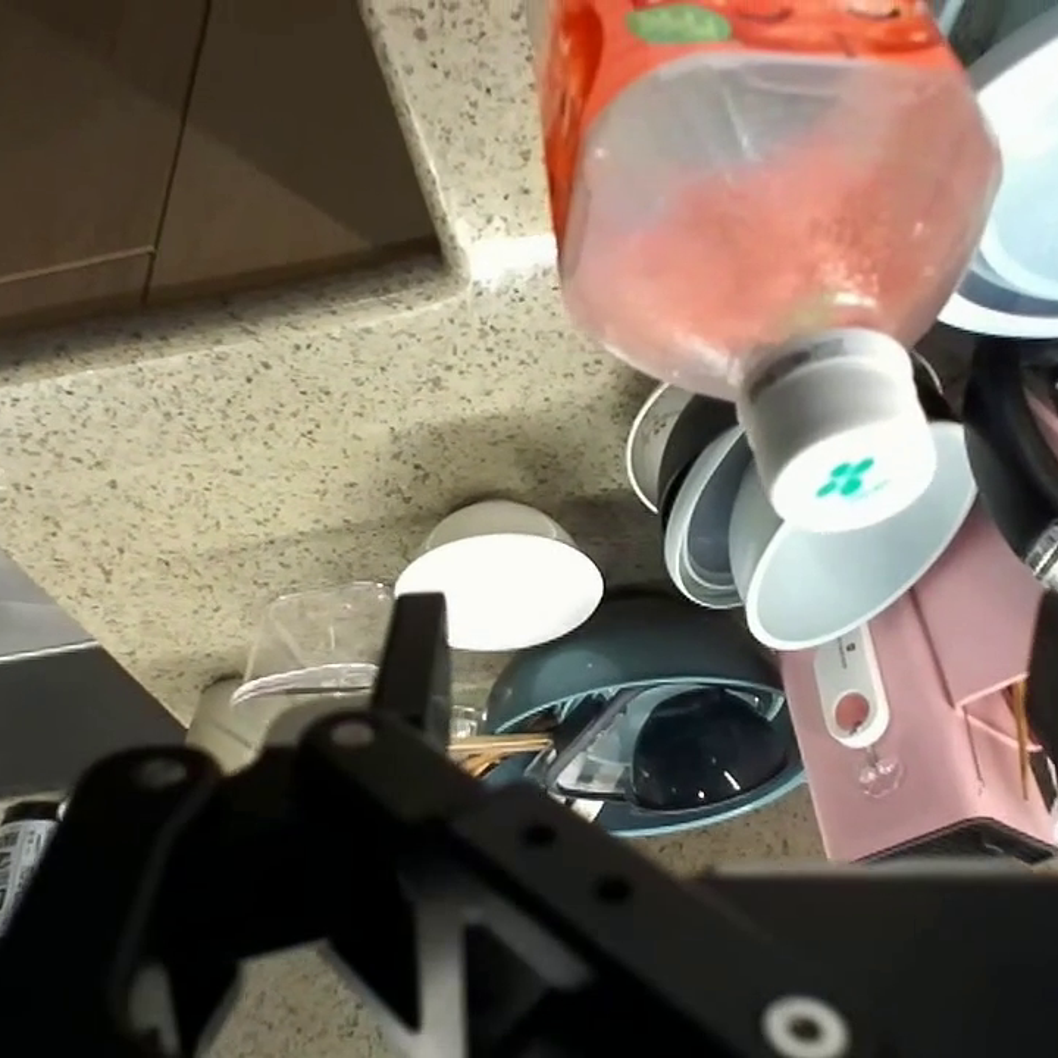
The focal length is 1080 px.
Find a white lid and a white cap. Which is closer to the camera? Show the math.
White lid: at (522, 585), depth ≈ 65.9 cm
White cap: at (836, 423), depth ≈ 18.5 cm
Comparison: 18.5 < 65.9
Answer: white cap
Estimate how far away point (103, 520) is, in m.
0.668
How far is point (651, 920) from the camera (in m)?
0.081
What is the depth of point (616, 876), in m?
0.087
